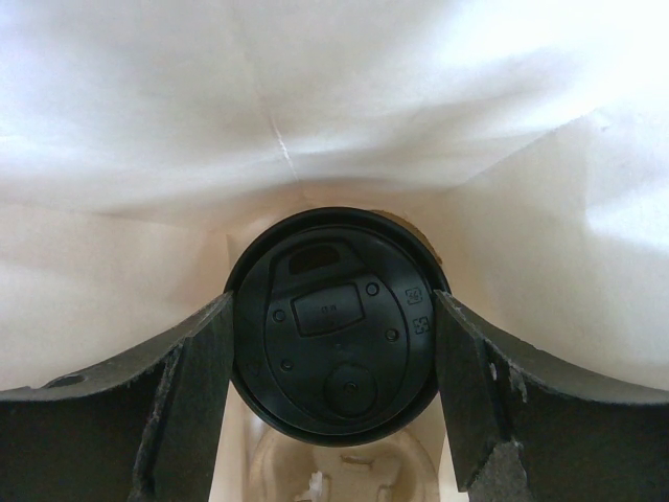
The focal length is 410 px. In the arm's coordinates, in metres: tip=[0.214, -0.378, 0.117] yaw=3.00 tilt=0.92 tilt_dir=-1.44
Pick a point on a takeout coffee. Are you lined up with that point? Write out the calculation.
Takeout coffee: pixel (335, 346)
Where the gripper would land if lowered straight down: (336, 303)
Error right in the image ≈ 0.000 m
Error up in the image ≈ -0.016 m
Image right, in the arm's axes = (cos(yaw), sin(yaw)) = (cos(3.00), sin(3.00)) = (-0.990, 0.141)
Image up, in the arm's axes = (-sin(yaw), cos(yaw)) = (-0.141, -0.990)
Move = error right × image right + error up × image up = 0.000 × (-0.990, 0.141) + (-0.016) × (-0.141, -0.990) = (0.002, 0.016) m
Goal = tip + move = (0.214, -0.378) + (0.002, 0.016) = (0.216, -0.362) m
Distance to move = √(0.002² + 0.016²) = 0.016 m
Lined up (within 0.02 m)? 0.016 < 0.02, so yes
